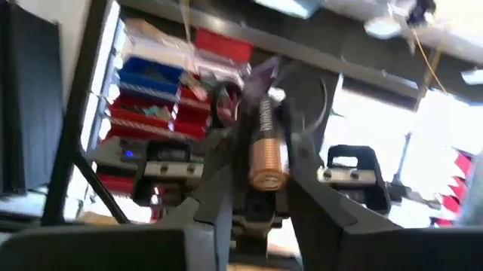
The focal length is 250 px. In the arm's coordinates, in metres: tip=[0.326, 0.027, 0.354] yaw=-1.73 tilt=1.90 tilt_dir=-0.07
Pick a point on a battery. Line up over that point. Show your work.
Battery: pixel (268, 159)
Where the gripper would land: (265, 176)
Error right in the picture ~ -0.002 m
Error up in the picture ~ -0.011 m, ignoring height (the point only appears above the landing spot because of the viewpoint)
Picture right, in the arm's axes = (cos(yaw), sin(yaw)) = (cos(-1.73), sin(-1.73)) = (-0.159, -0.987)
Picture up, in the arm's axes = (-sin(yaw), cos(yaw)) = (0.987, -0.159)
Move = error right * picture right + error up * picture up = -0.002 * (-0.159, -0.987) + (-0.011) * (0.987, -0.159) = (-0.011, 0.004) m
New position = tip + move = (0.326, 0.027) + (-0.011, 0.004) = (0.315, 0.031) m
Distance to move = sqrt((-0.011)**2 + 0.004**2) = 0.012 m
Already lined up (within 0.02 m)? 0.012 < 0.02, so yes
